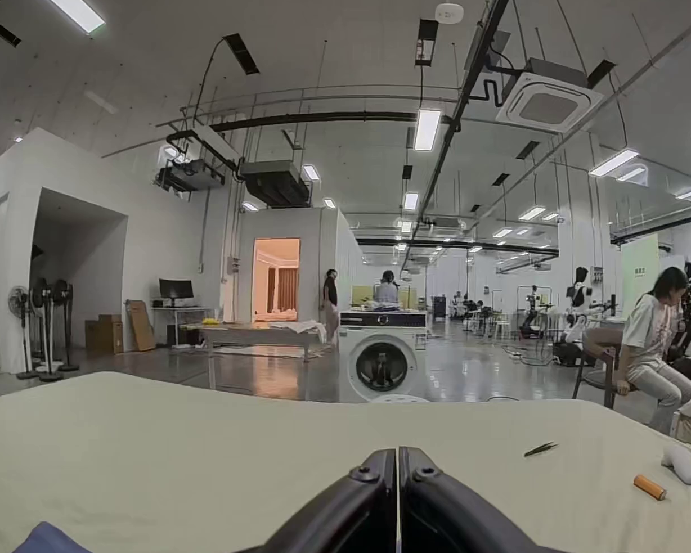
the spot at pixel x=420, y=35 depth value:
4.3 meters
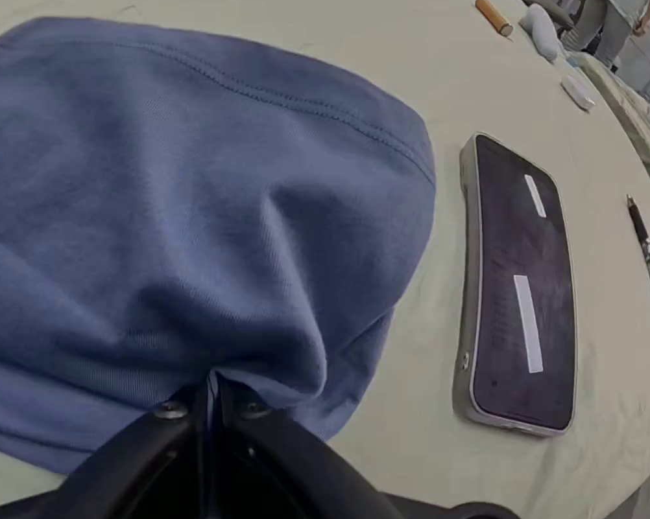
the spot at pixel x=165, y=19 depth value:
0.2 meters
